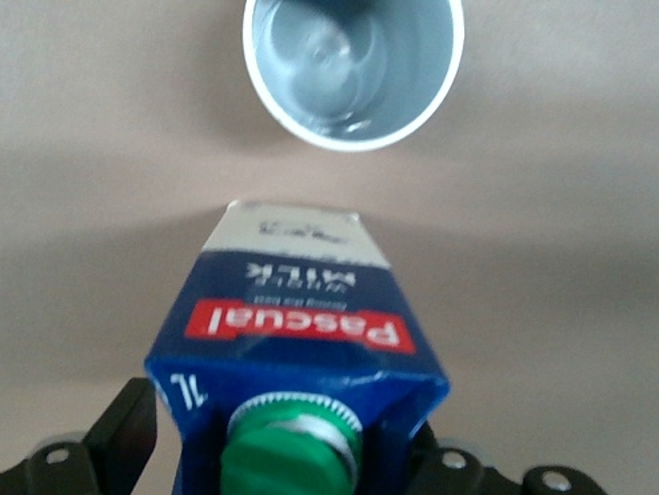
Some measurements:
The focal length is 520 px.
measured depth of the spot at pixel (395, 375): 12.5 centimetres
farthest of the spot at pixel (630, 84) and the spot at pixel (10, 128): The spot at pixel (630, 84)
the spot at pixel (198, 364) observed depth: 11.9 centimetres
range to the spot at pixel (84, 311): 29.5 centimetres
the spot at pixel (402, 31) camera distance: 24.3 centimetres
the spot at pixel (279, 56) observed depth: 26.6 centimetres
